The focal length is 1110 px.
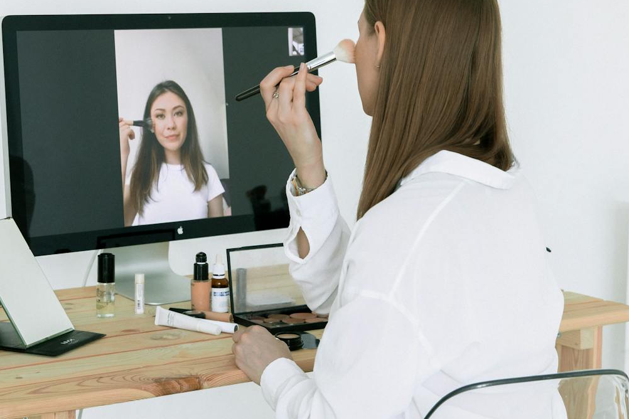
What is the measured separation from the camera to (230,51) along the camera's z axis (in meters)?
2.14

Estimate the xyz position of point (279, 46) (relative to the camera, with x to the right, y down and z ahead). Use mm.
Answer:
(-71, -329, 2224)

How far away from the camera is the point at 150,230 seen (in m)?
2.05

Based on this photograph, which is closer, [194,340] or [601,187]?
[194,340]

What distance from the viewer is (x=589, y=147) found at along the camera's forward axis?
11.2ft

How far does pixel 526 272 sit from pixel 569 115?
6.84 feet

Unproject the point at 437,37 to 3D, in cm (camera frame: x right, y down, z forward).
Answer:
(15, -22, 141)

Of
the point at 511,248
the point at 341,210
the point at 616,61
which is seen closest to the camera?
the point at 511,248

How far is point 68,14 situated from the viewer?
209cm

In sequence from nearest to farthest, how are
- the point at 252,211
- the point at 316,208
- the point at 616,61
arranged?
the point at 316,208
the point at 252,211
the point at 616,61

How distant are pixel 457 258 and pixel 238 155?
0.93 m

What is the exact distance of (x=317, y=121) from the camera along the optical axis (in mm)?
2215

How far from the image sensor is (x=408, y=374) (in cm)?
126

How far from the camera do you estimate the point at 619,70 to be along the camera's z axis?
346cm

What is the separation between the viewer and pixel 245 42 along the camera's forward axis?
7.11 ft

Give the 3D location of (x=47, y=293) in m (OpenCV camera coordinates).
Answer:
(-0.43, 0.13, 1.75)

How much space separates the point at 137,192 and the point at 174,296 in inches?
8.0

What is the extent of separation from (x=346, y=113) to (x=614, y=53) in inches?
39.8

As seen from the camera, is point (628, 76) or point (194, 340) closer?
point (194, 340)

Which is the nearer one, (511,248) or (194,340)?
(511,248)

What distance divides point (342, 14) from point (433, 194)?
1594 mm

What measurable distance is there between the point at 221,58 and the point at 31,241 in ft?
1.70

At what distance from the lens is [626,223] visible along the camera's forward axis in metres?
3.49
